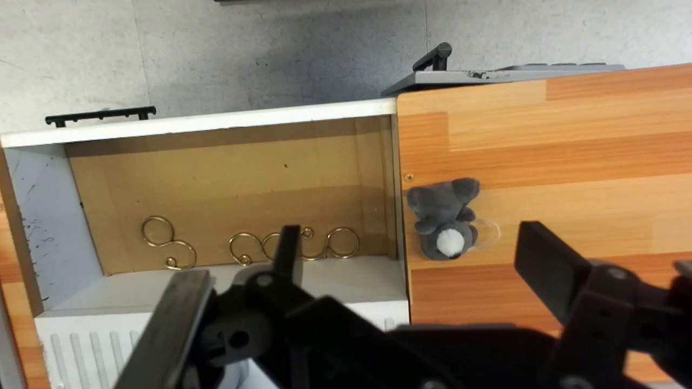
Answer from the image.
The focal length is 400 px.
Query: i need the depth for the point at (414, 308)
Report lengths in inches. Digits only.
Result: 12.7
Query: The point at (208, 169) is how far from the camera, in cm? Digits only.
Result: 41.3
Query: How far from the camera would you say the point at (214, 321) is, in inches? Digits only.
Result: 4.2
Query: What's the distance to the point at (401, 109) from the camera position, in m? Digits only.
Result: 0.296
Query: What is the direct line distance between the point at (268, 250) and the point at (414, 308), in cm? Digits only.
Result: 18.5
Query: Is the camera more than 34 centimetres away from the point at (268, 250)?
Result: yep
